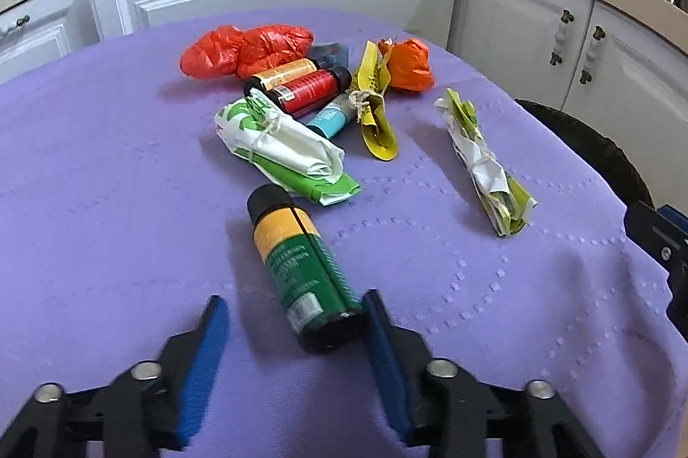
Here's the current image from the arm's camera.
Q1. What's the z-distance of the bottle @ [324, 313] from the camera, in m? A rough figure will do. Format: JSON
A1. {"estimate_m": 0.10}

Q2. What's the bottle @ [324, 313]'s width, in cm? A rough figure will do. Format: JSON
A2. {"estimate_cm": 2}

